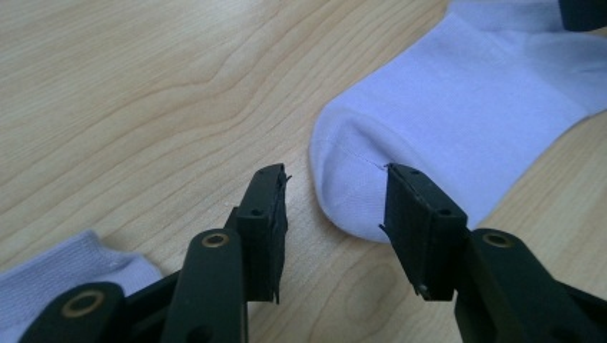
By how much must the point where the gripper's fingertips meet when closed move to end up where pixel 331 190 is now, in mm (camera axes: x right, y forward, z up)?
(2, 13, 0)

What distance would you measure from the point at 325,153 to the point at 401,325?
0.07 metres

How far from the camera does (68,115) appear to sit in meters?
0.14

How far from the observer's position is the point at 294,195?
0.425ft

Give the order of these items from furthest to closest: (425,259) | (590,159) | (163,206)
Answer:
(590,159)
(163,206)
(425,259)

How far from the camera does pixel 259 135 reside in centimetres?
14.0

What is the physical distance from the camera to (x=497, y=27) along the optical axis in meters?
0.17

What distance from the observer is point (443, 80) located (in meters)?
0.16

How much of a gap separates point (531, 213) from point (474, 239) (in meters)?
0.09

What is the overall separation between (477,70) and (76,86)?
197 millimetres

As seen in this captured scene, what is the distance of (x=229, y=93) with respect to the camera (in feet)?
0.48

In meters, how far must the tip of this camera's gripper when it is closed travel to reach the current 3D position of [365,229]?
0.02

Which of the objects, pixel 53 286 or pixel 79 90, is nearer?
pixel 53 286

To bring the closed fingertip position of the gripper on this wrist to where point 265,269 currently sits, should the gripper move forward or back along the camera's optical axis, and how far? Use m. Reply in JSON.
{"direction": "back", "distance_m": 0.038}

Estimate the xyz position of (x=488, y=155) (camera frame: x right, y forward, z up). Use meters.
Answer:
(0.084, 0.140, 0.008)

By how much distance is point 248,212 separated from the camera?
74mm

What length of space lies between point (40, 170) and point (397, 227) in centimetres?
14.1

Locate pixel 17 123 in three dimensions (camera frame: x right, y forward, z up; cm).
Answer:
(-12.5, 13.5, 2.1)

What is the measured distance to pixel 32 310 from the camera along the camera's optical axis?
0.328ft

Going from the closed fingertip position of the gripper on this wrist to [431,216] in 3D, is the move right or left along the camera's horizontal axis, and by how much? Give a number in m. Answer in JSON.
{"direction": "right", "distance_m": 0.020}

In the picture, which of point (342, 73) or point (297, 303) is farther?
point (342, 73)

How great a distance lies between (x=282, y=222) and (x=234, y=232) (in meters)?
0.02

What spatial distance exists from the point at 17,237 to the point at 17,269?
0.03 meters

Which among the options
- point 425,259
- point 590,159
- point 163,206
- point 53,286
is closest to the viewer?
point 425,259

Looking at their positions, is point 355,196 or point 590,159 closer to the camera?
point 355,196

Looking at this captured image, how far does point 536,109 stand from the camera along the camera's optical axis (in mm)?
153

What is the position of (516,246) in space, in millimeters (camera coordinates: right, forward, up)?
(45, 65, -16)
